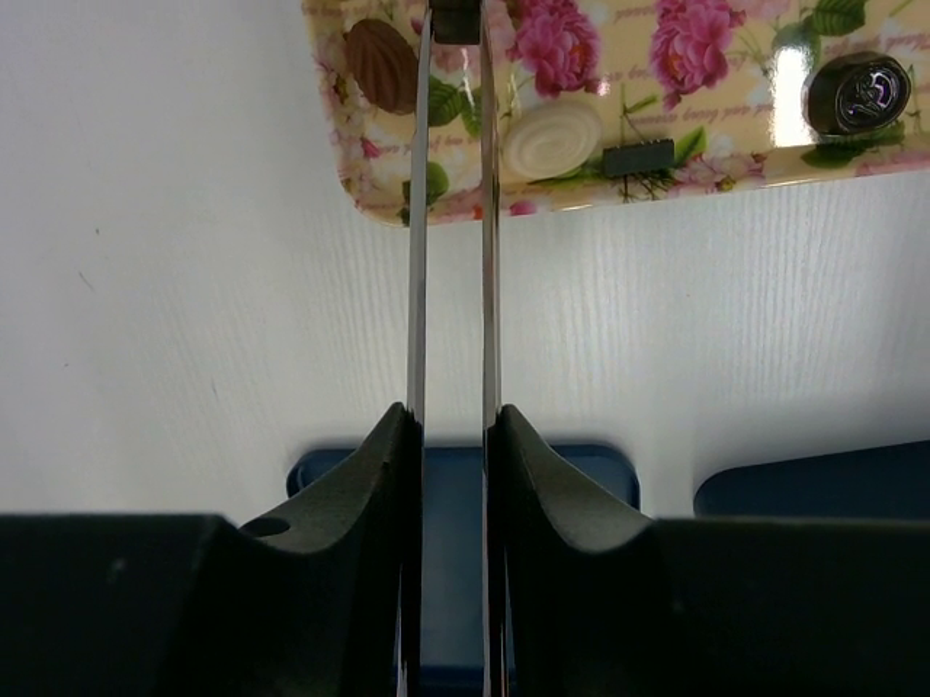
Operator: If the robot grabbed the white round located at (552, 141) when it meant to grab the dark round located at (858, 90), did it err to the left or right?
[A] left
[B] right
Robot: [A]
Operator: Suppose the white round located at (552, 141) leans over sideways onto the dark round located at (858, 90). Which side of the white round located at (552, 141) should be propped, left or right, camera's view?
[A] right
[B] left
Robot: [A]
